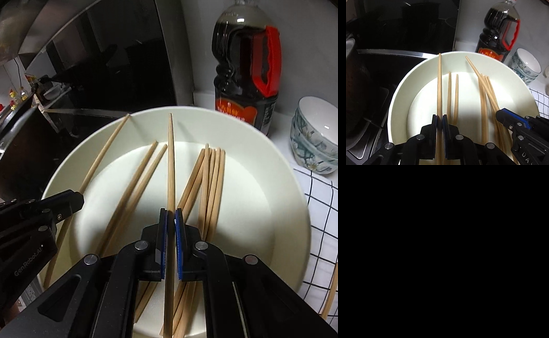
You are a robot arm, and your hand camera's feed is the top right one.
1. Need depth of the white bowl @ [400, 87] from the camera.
14.2 centimeters
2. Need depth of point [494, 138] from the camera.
16.0 centimeters
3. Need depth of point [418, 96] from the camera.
19.8 centimeters
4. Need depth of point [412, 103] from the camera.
18.7 centimeters
